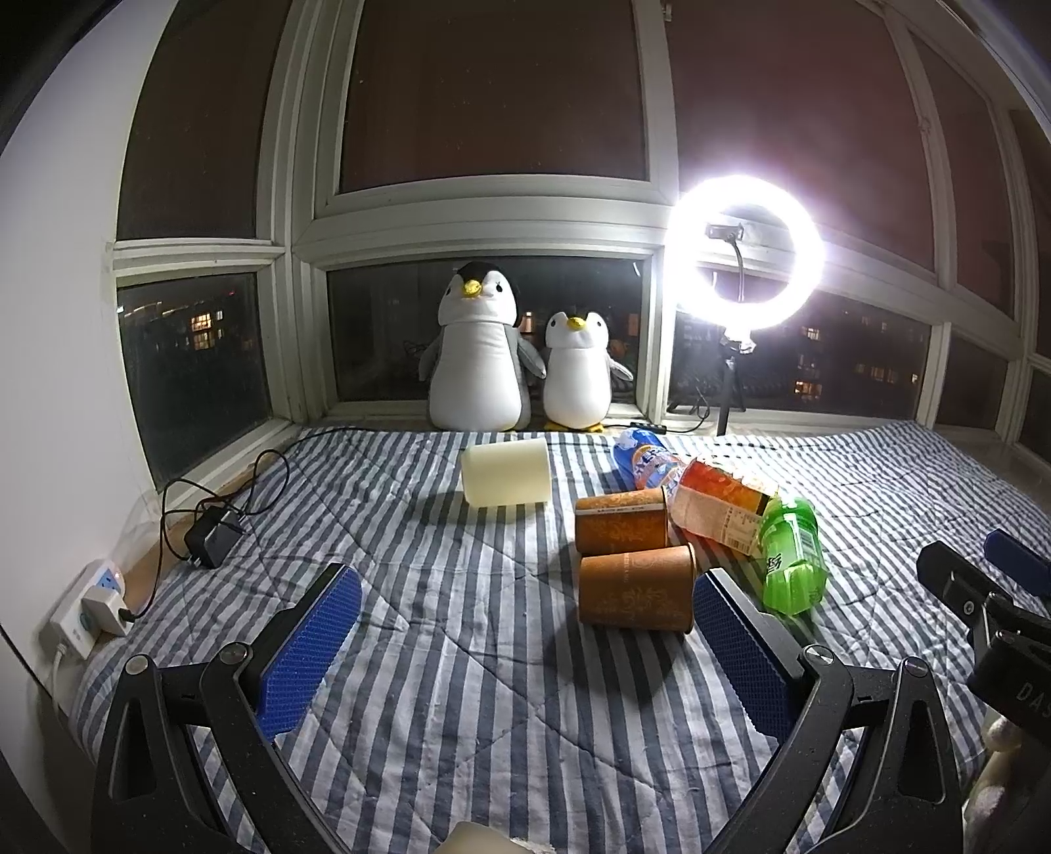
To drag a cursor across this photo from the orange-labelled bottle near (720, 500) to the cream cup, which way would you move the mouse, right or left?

left

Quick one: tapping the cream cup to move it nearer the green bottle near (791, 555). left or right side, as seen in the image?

left

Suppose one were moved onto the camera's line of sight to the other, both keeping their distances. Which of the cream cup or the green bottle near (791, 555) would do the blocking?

the green bottle

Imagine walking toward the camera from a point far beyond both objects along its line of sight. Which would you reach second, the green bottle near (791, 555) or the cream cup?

the green bottle

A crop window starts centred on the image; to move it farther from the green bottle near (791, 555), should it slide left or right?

left

